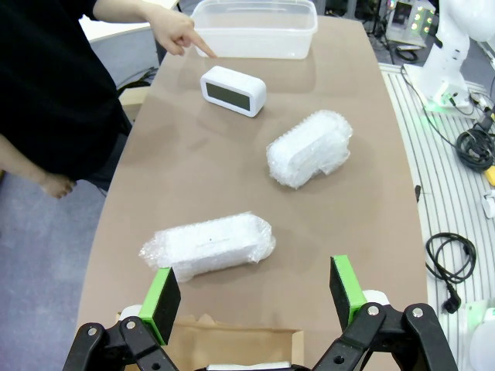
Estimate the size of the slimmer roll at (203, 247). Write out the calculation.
Real size ≈ 17.3 cm
Opposite edges: (147, 262), (270, 231)
Size in pixels = √((270 - 147)² + (262 - 231)²) = 127 px
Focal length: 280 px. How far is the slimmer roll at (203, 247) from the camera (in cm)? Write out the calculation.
Depth = focal length × real size / size in pixels = 280 × 17.3 / 127 = 38.1 cm
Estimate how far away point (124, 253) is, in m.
0.451
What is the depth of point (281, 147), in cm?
44.1
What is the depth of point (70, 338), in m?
1.195
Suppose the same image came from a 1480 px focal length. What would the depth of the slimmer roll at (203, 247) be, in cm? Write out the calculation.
Depth = focal length × real size / size in pixels = 1480 × 17.3 / 127 = 201.6 cm
